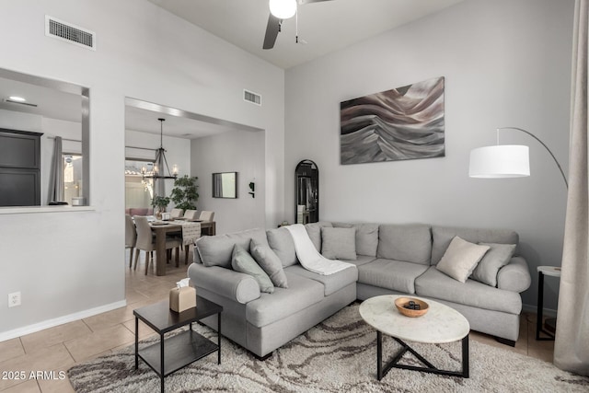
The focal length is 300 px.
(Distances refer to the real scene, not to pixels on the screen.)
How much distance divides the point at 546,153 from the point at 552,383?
2147mm

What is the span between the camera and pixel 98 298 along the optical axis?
3.13 m

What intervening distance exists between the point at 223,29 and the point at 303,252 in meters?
3.19

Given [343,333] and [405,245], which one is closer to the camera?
[343,333]

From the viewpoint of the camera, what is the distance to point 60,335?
2646mm

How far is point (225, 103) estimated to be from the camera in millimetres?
4379

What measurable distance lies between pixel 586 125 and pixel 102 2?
445 centimetres

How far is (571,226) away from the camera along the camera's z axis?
83.7 inches

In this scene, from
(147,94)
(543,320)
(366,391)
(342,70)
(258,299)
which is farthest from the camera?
(342,70)

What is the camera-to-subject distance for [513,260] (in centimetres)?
279

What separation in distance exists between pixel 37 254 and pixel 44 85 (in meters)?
1.63

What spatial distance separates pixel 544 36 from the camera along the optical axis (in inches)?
118

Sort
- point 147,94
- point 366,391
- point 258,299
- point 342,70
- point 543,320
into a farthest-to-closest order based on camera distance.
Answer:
1. point 342,70
2. point 147,94
3. point 543,320
4. point 258,299
5. point 366,391

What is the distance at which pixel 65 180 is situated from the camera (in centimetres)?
680

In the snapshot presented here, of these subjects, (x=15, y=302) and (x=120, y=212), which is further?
(x=120, y=212)

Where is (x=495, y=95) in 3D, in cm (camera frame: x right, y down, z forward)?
(222, -112, 327)

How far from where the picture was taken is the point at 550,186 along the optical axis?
9.79ft

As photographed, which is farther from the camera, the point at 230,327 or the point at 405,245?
the point at 405,245

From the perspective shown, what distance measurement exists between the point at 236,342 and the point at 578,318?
2.52m

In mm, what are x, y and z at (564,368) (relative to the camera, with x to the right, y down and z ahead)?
(1906, 1215, 2088)

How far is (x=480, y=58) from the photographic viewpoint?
11.0ft

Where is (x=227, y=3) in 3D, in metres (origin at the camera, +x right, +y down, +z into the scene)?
(-0.78, -2.26, 3.46)

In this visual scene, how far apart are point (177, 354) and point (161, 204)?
6.03 m
